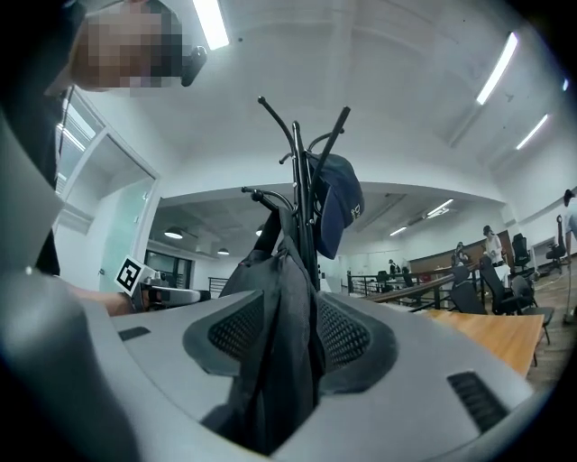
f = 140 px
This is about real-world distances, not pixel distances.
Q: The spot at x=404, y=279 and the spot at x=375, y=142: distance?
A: 11.5 feet.
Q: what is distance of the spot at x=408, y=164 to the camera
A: 4.8 feet.
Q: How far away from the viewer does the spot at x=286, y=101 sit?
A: 5.4 feet.
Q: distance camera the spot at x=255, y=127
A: 5.9 feet.
